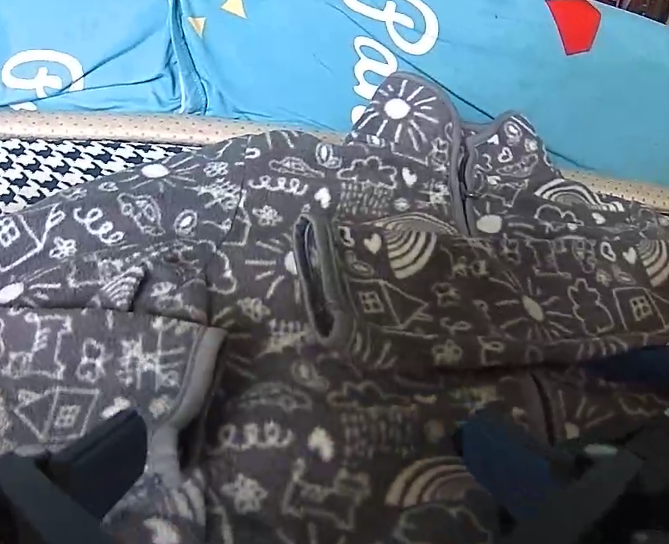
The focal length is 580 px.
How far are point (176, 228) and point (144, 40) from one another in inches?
8.45

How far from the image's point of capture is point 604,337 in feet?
1.021

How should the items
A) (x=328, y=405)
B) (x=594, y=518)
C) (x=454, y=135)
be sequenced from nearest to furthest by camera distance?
(x=594, y=518), (x=328, y=405), (x=454, y=135)

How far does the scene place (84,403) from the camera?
0.718 feet

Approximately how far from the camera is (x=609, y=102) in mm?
483

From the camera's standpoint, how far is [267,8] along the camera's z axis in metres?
0.436

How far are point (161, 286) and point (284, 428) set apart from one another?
95 mm

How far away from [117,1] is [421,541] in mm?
445

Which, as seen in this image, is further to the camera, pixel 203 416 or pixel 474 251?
pixel 474 251

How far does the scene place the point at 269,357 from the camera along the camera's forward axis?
0.860 ft

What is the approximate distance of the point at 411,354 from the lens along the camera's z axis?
266mm

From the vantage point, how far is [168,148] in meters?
0.422

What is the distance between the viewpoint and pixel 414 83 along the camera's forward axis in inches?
15.35

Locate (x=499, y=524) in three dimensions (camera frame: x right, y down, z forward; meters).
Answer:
(0.066, 0.099, 0.208)

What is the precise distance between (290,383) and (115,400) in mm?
74

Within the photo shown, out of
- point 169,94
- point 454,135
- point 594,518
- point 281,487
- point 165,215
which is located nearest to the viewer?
point 594,518

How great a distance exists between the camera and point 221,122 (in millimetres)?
444

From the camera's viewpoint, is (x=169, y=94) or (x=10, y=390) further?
(x=169, y=94)

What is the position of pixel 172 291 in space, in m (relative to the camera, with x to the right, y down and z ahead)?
(-0.077, 0.009, 0.270)

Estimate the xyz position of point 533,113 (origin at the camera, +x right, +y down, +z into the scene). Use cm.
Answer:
(17.6, -14.0, 48.1)

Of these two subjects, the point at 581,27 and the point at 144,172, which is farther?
the point at 581,27

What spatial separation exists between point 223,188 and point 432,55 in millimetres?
233

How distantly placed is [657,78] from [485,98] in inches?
7.40
